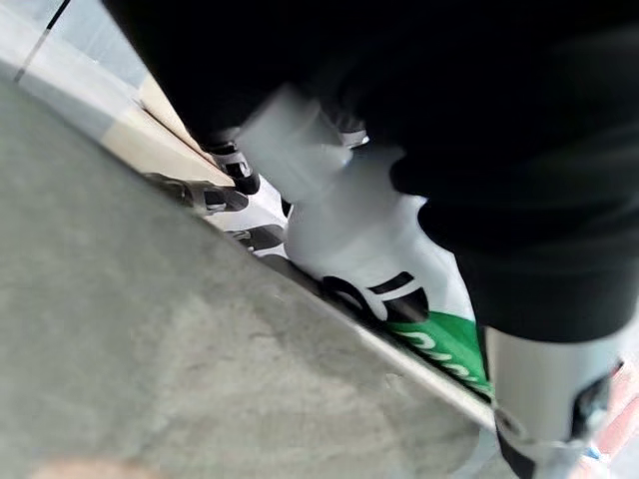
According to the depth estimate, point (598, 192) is 4.7 centimetres from the camera.
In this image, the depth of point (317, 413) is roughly 13.2 centimetres.
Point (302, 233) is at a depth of 9.9 centimetres.
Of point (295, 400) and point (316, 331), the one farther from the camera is point (295, 400).
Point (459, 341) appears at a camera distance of 11.1 centimetres.
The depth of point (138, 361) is 11.3 centimetres.
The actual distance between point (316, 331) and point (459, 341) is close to 5.2 centimetres.
